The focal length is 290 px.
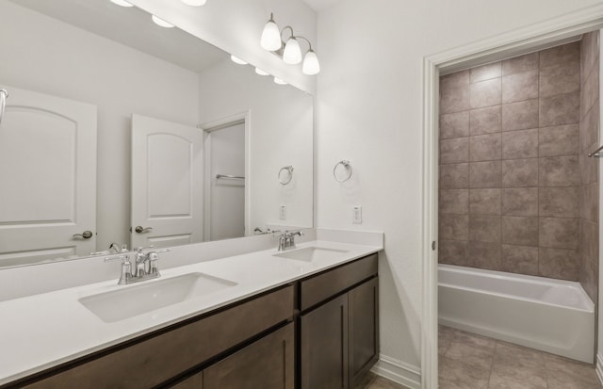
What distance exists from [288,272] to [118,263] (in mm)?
718

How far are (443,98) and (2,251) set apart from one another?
3722mm

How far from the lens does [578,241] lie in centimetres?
262

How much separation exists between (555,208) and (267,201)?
268cm

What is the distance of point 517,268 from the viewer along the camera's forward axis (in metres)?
2.91

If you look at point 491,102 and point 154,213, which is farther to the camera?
point 491,102

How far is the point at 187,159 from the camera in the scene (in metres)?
1.50

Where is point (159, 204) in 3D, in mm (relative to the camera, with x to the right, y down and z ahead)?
(-673, 49, 1397)

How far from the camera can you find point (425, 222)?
69.9 inches

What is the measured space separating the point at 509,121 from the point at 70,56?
136 inches

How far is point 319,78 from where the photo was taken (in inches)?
90.5

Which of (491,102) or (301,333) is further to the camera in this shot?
(491,102)

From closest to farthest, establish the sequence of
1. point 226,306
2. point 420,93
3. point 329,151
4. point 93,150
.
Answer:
1. point 226,306
2. point 93,150
3. point 420,93
4. point 329,151

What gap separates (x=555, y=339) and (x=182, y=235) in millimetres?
2753

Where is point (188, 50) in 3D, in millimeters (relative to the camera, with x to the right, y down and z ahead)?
(-574, -735, 1500)

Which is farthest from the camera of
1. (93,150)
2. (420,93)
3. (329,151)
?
(329,151)

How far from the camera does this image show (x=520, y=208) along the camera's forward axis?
114 inches

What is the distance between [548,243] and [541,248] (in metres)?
0.08

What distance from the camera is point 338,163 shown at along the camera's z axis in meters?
2.16

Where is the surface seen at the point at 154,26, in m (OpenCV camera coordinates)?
(-0.68, -0.78, 1.38)

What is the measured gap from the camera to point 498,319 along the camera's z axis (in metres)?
2.45

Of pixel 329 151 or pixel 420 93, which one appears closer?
pixel 420 93

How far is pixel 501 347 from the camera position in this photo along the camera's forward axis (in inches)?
92.0
